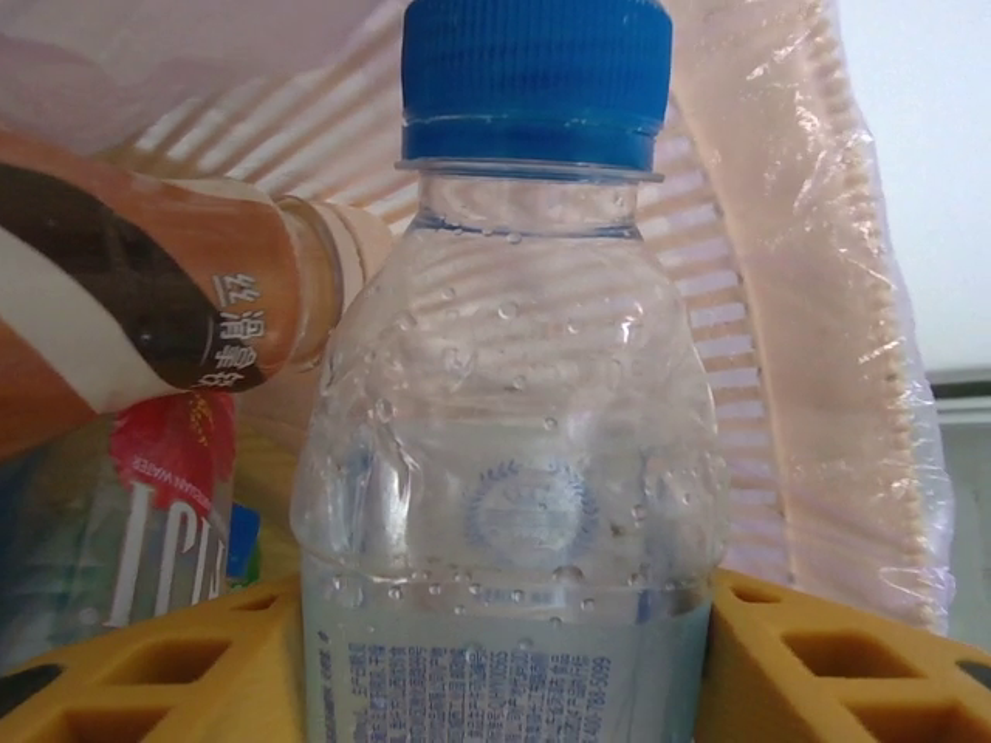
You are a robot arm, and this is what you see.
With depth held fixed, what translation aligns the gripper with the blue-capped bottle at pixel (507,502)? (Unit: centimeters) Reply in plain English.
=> Move the gripper 0.0cm to the right and 3.1cm up.
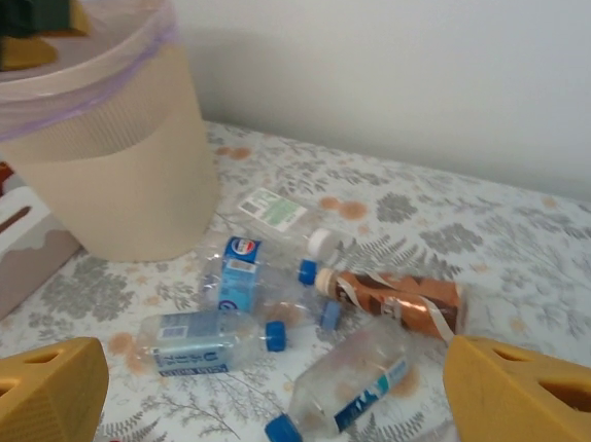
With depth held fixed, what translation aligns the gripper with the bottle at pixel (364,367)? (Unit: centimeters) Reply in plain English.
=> Move the gripper 8.5cm to the right and 22.7cm down.
